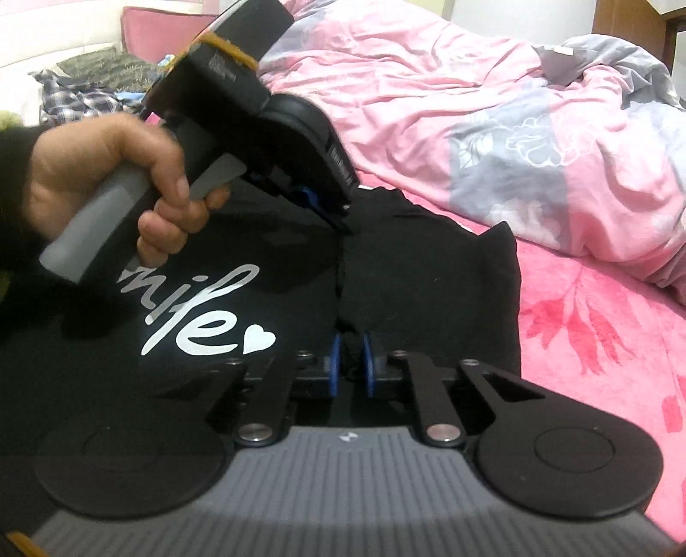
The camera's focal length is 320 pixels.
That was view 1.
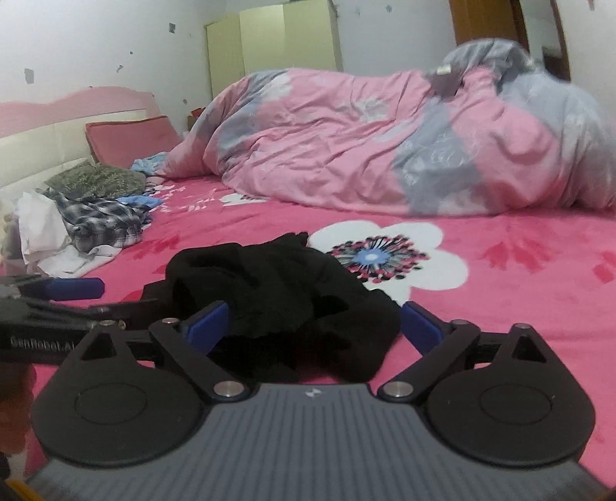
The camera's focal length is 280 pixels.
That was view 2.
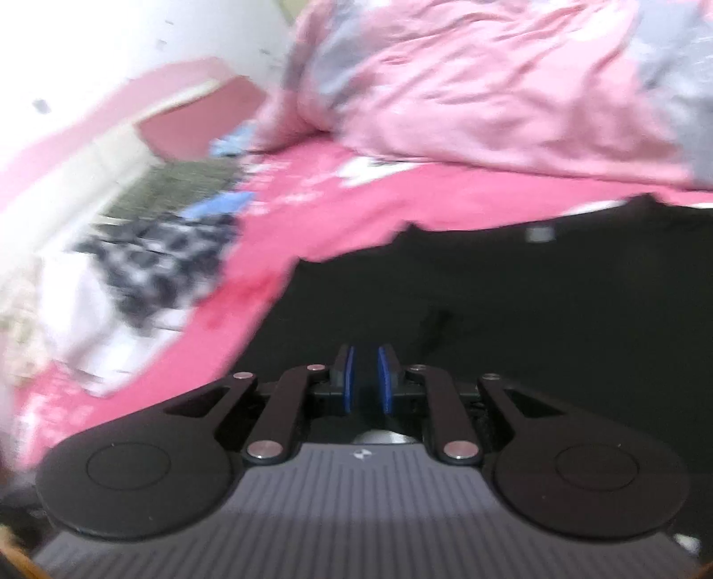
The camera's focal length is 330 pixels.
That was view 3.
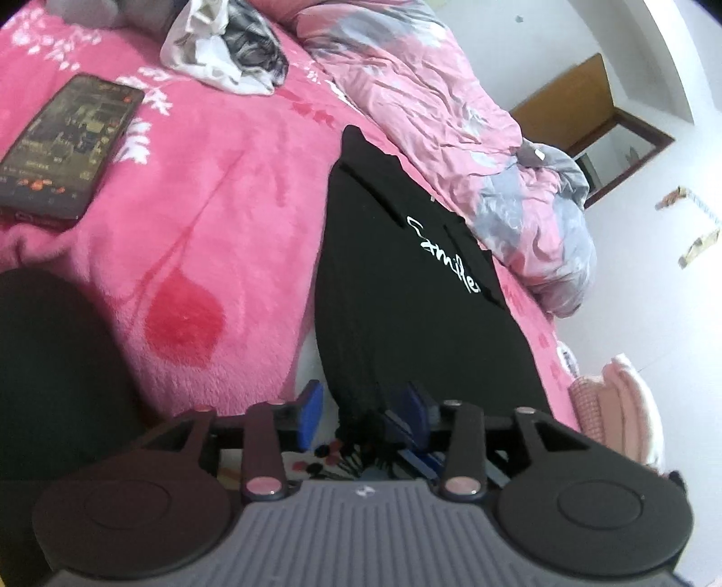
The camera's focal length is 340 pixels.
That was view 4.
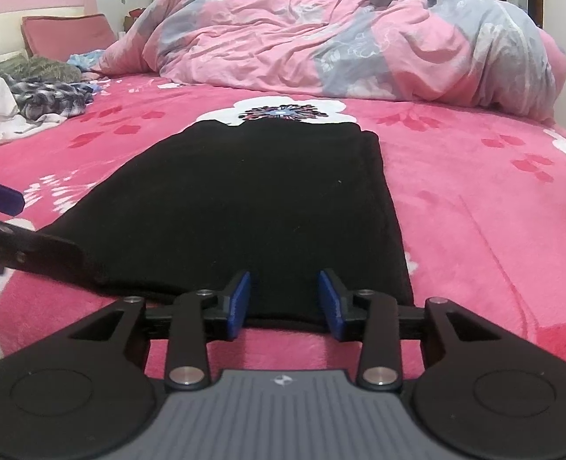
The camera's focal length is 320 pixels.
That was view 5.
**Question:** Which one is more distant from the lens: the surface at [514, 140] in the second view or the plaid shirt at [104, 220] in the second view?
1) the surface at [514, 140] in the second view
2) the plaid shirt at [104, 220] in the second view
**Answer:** 2

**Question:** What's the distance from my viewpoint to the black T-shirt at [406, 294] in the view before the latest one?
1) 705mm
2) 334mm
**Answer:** 2

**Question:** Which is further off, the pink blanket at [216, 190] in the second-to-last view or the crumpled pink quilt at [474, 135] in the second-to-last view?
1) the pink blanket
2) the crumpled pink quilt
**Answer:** 2

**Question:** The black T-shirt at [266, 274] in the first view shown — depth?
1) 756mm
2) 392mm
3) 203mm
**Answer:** 3

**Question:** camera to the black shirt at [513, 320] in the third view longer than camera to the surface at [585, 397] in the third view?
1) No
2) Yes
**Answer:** 2

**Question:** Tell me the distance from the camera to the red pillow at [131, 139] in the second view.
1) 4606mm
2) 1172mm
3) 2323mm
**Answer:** 2

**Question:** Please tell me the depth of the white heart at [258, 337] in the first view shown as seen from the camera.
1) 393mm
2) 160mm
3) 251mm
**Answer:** 2

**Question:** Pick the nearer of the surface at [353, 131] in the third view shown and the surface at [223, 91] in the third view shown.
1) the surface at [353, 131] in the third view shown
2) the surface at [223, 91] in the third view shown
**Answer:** 1

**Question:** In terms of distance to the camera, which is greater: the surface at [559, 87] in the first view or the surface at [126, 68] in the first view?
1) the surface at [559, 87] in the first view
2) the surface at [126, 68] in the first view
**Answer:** 2

